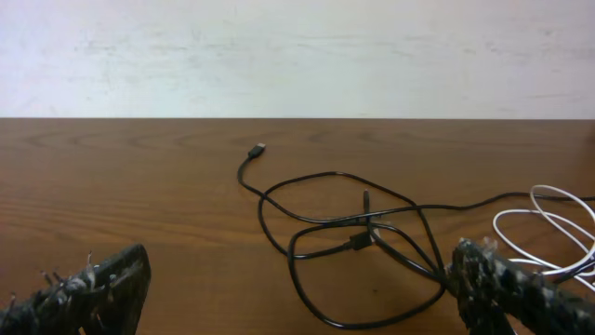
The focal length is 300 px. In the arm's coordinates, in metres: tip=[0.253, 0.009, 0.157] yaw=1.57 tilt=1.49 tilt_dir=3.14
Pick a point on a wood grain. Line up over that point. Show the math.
Wood grain: at (114, 182)
Where the gripper would land: below the image
Gap right in the image ≈ -0.266 m
Gap up in the image ≈ 0.298 m
Image right, in the arm's axes = (cos(yaw), sin(yaw)) = (cos(1.57), sin(1.57)) = (0.001, 1.000)
Image up, in the arm's axes = (-sin(yaw), cos(yaw)) = (-1.000, 0.001)
Move = gap right × image right + gap up × image up = -0.266 × (0.001, 1.000) + 0.298 × (-1.000, 0.001) = (-0.298, -0.266) m
Goal = tip + move = (0.253, 0.009) + (-0.298, -0.266) = (-0.045, -0.257) m
Length of the move = √((-0.298)² + (-0.266)²) = 0.399 m
Lined up before moving (within 0.02 m)? 0.399 ≥ 0.02, so no
